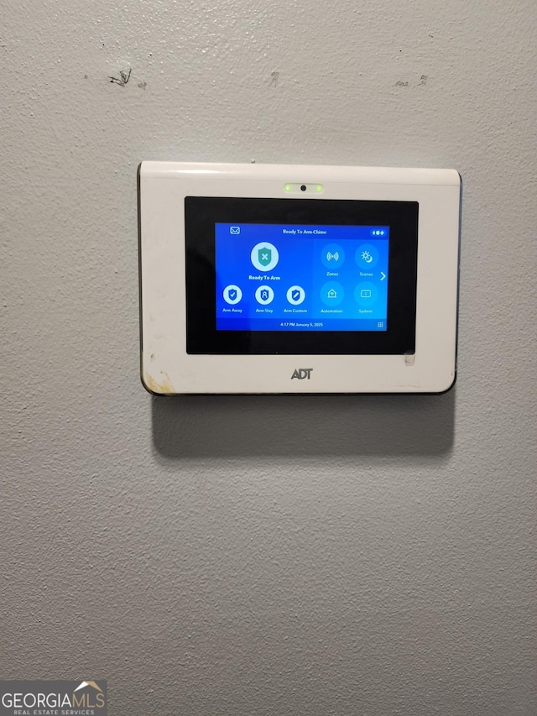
The distance from the black screen bezel seen at 299,215 to the white plastic panel housing seen at 282,368 is 9.7 cm.
The z-distance from the camera to the white plastic panel housing is 40.1 cm.
By my estimate, the adt alarm panel is 39.7 cm from the camera.
The 3D distance between the blue screen interface seen at 300,277 and the adt alarm panel seen at 297,278 comes to 0.2 cm.
The 3D distance between the surface at 58,436 and the surface at 326,459 comes to 17.8 cm.
Relative to the camera, the blue screen interface sits at a depth of 39.8 cm.
By my estimate, the surface at 433,504 is 43.6 cm from the camera.
